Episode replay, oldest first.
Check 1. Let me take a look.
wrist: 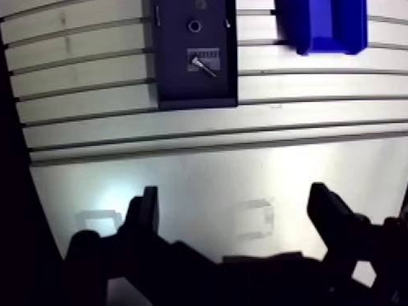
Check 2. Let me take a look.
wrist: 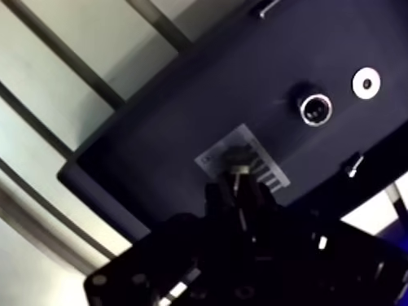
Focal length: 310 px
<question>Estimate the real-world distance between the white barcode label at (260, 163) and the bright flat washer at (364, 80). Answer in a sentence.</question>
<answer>The 3D distance between the white barcode label at (260, 163) and the bright flat washer at (364, 80) comes to 78 millimetres.</answer>
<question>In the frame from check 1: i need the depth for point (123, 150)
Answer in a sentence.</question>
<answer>Point (123, 150) lies at roughly 538 millimetres from the camera.</answer>
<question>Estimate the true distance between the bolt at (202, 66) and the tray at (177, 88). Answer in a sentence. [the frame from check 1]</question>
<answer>Going straight from the bolt at (202, 66) to the tray at (177, 88) covers 56 millimetres.</answer>
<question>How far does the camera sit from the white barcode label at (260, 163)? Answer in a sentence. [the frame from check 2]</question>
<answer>The white barcode label at (260, 163) has a depth from the camera of 180 millimetres.</answer>
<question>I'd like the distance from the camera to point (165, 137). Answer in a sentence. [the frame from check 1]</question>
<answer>The range from the camera to point (165, 137) is 535 millimetres.</answer>
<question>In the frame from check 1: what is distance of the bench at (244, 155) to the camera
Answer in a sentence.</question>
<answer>The distance from the camera to the bench at (244, 155) is 545 millimetres.</answer>
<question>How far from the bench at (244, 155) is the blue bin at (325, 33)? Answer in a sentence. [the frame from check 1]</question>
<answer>Between the blue bin at (325, 33) and the bench at (244, 155), the distance is 258 millimetres.</answer>
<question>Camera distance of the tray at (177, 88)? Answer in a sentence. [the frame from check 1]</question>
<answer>The range from the camera to the tray at (177, 88) is 491 millimetres.</answer>
